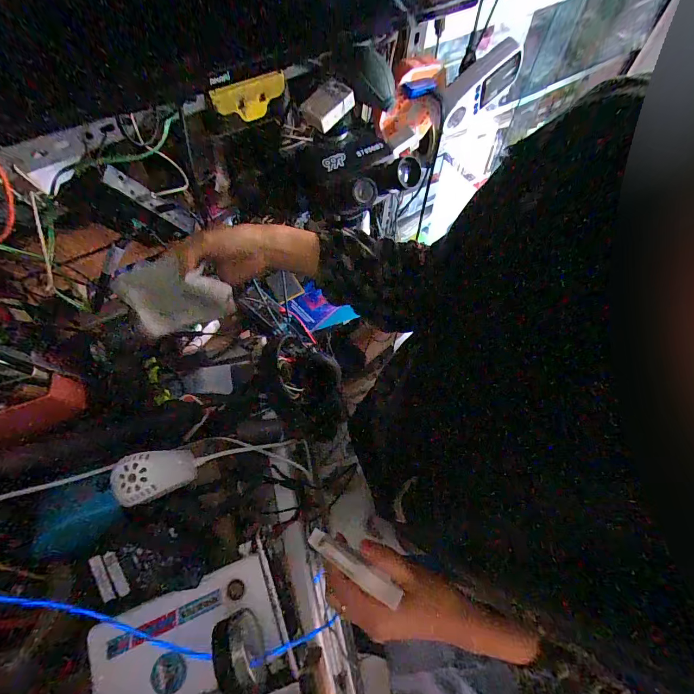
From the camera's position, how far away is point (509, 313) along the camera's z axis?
1.409 ft

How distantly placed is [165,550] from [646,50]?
165.8cm

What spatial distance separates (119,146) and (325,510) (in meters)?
0.559

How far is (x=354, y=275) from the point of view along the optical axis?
43.9 cm

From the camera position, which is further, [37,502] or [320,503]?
[320,503]

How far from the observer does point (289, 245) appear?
0.422m

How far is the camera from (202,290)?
41.5cm

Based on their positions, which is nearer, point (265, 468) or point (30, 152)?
point (30, 152)

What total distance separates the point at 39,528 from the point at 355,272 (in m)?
0.469

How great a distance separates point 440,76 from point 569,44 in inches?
31.52

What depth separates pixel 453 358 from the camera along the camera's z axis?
0.469 metres

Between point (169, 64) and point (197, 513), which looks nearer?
point (169, 64)

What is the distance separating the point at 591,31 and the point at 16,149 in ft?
4.766

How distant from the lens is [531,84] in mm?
1057

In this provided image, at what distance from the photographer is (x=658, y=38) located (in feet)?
3.458

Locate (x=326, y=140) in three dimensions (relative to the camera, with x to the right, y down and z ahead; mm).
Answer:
(-30, -296, 523)

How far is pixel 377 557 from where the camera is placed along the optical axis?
32.4cm

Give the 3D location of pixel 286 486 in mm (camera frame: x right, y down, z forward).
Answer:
(-92, 215, 560)

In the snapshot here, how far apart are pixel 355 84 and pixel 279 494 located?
1.915 ft

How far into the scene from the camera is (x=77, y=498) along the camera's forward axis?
0.433m

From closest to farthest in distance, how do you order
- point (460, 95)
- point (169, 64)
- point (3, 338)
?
point (169, 64), point (3, 338), point (460, 95)

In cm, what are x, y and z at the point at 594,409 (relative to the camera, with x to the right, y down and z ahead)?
(29.6, 7.4, 43.5)

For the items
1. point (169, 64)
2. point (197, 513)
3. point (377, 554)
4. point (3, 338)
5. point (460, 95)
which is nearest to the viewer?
point (377, 554)
